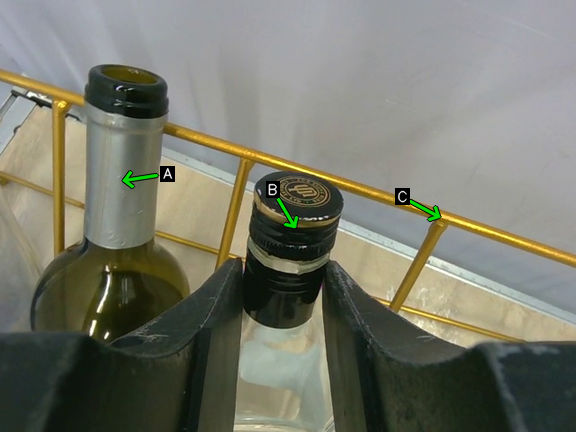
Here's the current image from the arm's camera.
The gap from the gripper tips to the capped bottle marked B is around 4 cm.
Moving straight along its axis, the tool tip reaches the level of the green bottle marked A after 3 cm.
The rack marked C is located 7 cm from the end effector's fingertips.
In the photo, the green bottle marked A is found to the left of the gripper.
